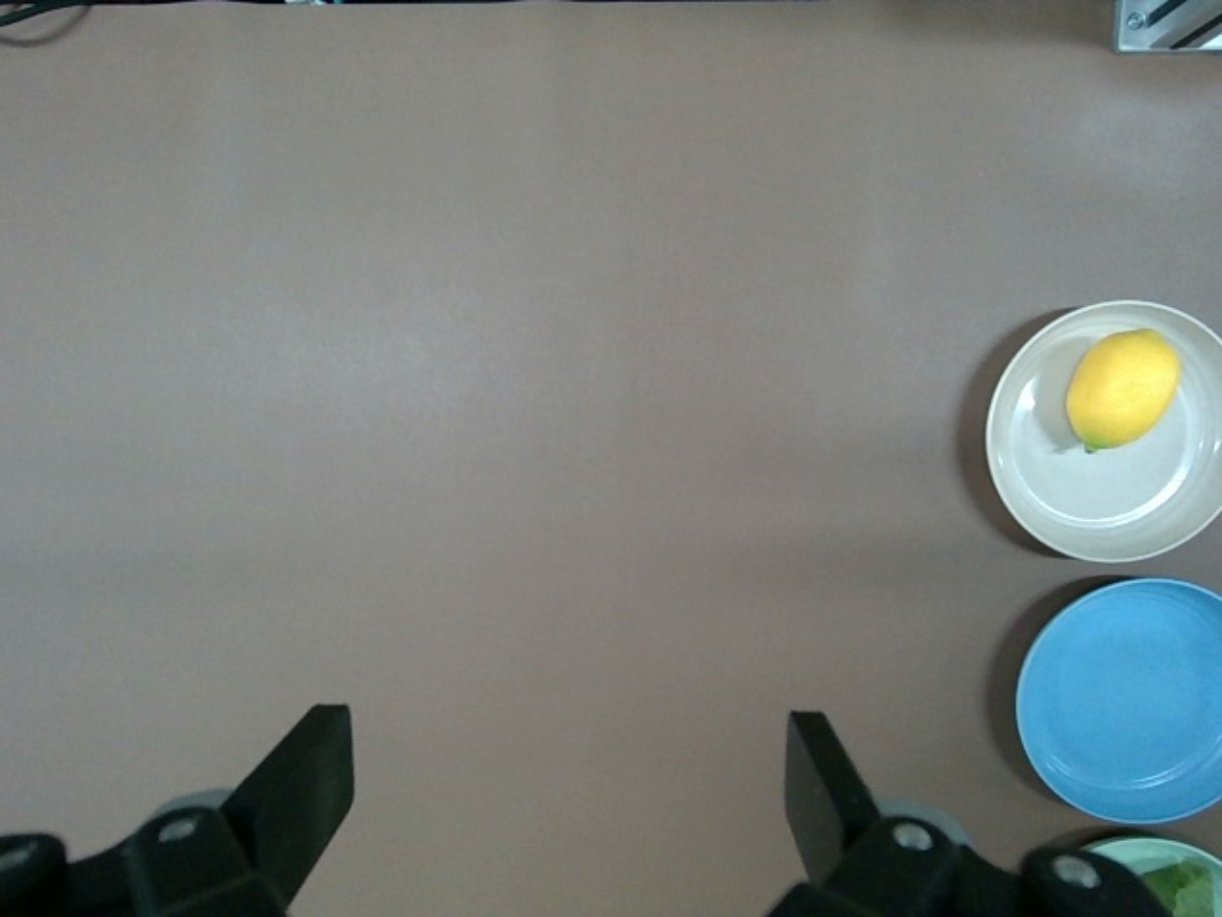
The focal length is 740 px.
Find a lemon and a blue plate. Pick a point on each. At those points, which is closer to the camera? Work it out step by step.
Lemon: at (1127, 381), depth ≈ 51.1 cm
Blue plate: at (1121, 677), depth ≈ 58.7 cm
Compare the depths: 51.1 < 58.7
Closer: lemon
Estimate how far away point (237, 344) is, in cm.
59.4
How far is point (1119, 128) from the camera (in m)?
0.559
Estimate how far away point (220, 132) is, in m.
0.581
